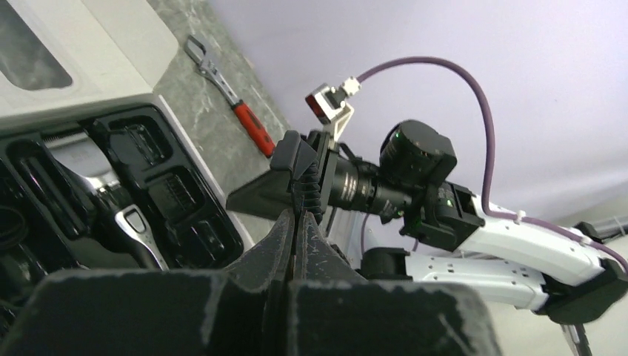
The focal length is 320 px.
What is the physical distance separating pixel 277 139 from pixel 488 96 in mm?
417

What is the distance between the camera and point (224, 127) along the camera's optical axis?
0.51 meters

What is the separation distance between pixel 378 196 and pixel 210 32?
43.9cm

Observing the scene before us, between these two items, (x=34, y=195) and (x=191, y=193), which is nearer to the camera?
(x=34, y=195)

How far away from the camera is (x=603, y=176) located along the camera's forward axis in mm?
673

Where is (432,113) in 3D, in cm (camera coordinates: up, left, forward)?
(13.5, -24.4, 65.1)

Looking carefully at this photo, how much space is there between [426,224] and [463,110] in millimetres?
375

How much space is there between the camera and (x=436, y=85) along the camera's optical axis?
0.62m

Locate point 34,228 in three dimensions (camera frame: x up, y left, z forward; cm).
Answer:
(-3.4, 19.5, 22.1)

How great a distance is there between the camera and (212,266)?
1.101ft

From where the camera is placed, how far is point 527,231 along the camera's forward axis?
0.39m

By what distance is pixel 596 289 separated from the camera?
0.39 m

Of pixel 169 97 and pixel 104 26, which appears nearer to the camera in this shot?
pixel 104 26

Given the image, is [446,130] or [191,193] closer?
[191,193]

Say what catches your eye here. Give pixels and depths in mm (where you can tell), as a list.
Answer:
- small ribbed black comb attachment (307, 182)
- red-handled adjustable wrench (236, 100): 540 mm

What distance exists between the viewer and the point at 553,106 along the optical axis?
60.3 cm

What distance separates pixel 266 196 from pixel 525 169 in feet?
2.05

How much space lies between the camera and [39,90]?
245 millimetres
